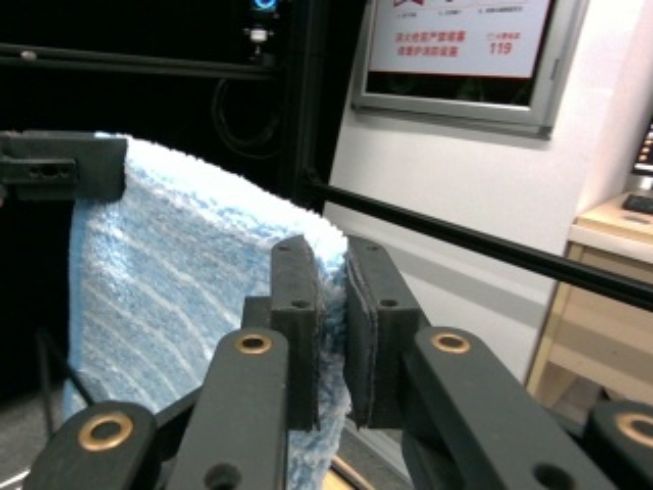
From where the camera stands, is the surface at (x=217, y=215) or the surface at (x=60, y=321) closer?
the surface at (x=217, y=215)
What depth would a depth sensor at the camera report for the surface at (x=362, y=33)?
~1.4 m
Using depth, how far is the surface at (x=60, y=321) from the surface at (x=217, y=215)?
~1.3 m
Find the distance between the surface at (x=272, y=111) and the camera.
~1.4 m
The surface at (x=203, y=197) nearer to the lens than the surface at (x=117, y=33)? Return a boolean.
true
